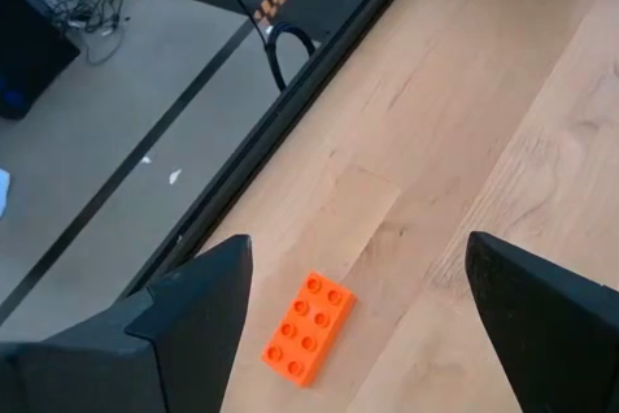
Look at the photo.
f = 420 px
1. Could you tell me whether the orange block at <308, 327> would fit into a gap 1 inch wide?
no
2. Check the length of the orange block at <308, 327>. (in inches)
2.5
